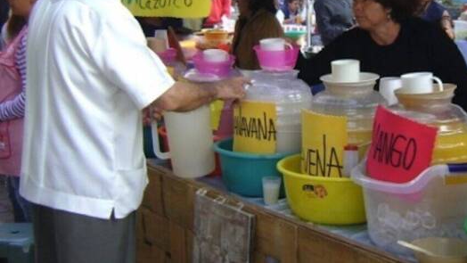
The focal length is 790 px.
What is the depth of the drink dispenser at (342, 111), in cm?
208.8
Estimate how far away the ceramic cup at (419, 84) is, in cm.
188.9
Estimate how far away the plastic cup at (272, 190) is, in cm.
223.6
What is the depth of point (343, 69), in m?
2.117
